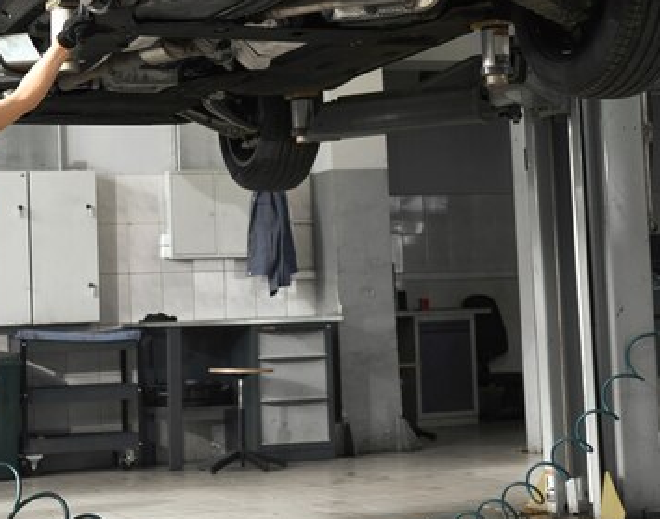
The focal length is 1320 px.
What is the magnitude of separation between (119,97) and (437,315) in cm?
641

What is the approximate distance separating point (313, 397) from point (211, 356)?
808mm

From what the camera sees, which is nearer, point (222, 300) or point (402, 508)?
point (402, 508)

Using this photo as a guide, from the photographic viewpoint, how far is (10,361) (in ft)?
25.9

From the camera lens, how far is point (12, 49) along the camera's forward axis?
3710 mm

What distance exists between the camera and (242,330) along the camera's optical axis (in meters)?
8.63

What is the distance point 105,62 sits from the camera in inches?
156

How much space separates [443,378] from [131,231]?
332 centimetres

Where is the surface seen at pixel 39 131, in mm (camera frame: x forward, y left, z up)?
(8620, 1909, 844)

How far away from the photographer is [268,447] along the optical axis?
839 cm

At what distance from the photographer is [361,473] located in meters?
7.74

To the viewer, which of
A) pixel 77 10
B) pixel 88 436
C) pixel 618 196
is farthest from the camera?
pixel 88 436

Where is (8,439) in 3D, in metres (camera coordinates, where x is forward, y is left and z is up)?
(7.94, 1.94, -1.09)

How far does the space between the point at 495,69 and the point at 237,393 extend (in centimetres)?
489

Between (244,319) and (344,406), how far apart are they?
931 millimetres

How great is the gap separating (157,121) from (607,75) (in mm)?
1990

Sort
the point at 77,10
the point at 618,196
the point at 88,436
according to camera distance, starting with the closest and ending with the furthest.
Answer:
the point at 77,10, the point at 618,196, the point at 88,436

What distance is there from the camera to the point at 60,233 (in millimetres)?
8373

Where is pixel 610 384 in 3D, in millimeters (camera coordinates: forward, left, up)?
(5135, -1070, -475)

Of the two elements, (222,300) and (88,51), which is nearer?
(88,51)

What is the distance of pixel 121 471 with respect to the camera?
8.32 meters

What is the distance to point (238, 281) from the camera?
29.6 feet

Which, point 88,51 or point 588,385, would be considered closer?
point 88,51
